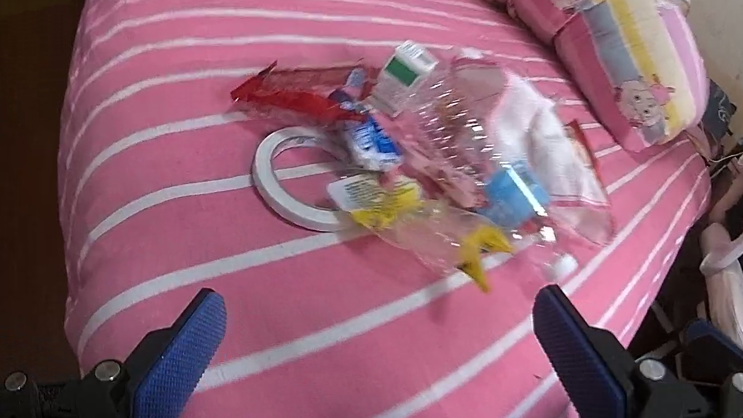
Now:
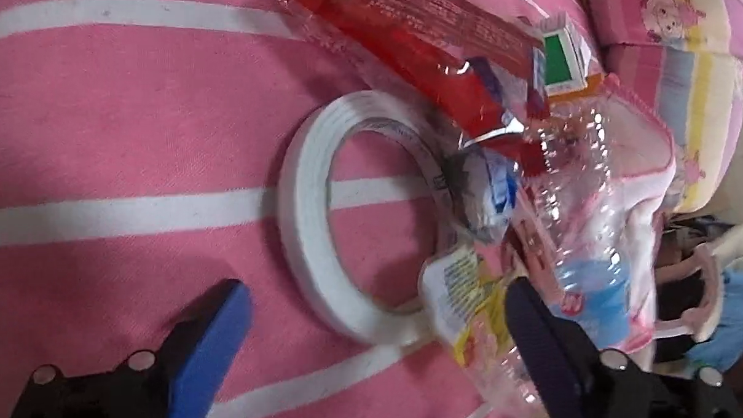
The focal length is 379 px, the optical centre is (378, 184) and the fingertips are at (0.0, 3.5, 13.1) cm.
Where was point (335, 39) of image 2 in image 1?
[265, 110]
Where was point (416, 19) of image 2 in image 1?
[290, 88]
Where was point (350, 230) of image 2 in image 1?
[296, 186]
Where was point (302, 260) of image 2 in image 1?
[268, 194]
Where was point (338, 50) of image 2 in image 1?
[269, 116]
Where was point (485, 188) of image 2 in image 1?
[352, 143]
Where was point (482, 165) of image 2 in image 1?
[346, 134]
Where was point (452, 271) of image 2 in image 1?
[352, 187]
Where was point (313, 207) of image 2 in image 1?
[268, 178]
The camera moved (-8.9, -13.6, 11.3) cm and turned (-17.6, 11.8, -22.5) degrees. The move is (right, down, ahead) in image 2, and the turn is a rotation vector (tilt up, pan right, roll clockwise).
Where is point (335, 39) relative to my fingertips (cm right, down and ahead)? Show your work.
Same point in image 1: (265, 110)
Lens distortion: small
Without the rotation = (265, 110) rotated by (17.6, -11.8, 22.5) degrees = (224, -100)
Disparity in y = -100 - 39 = -139 px
Pixels from centre = -100 - 184 = -284 px
Depth = (focal length * move down - pixels from centre * move ahead) / disparity = (379 * (-13.6) - (-284) * 11.3) / (-139) = (-5154.4 - (-3209.2)) / (-139) = -1945.2 / (-139) = 14.0 cm
Right of the camera ≈ -1.7 cm
Down from the camera ≈ -5.7 cm
From the fingertips = (right, down, depth) - fingertips = (-1.7, -5.7, 14.0) - (0.0, 3.5, 13.1) = (-1.7, -9.2, 0.9) cm
If I closed now, would that point be between the fingertips? no
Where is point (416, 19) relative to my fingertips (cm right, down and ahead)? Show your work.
Same point in image 1: (290, 88)
Lens distortion: small
Without the rotation = (290, 88) rotated by (17.6, -11.8, 22.5) degrees = (264, -113)
Disparity in x = 264 - 416 = -152 px
Pixels from centre = 264 - 378 = -114 px
Depth = (focal length * move right - pixels from centre * move ahead) / disparity = (379 * (-8.9) - (-114) * 11.3) / (-152) = (-3373.1 - (-1288.2)) / (-152) = -2084.9 / (-152) = 13.7 cm
Right of the camera ≈ 1.5 cm
Down from the camera ≈ -6.4 cm
From the fingertips = (right, down, depth) - fingertips = (1.5, -6.4, 13.7) - (0.0, 3.5, 13.1) = (1.5, -9.9, 0.6) cm
If I closed now, would that point be between the fingertips? no
